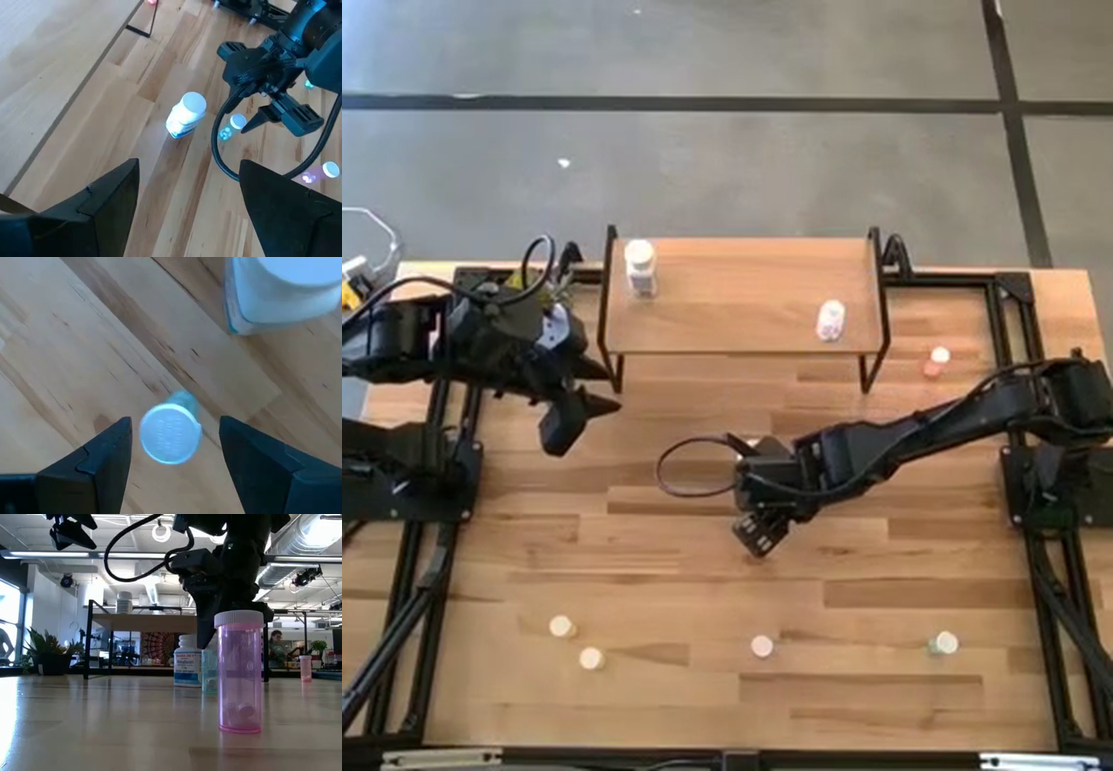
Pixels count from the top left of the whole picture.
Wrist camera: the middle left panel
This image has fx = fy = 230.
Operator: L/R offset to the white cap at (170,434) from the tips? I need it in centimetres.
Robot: left 0.5
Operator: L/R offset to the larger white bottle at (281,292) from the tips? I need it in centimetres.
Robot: right 3.0
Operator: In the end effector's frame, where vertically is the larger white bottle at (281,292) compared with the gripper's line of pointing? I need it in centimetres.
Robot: up 5.8
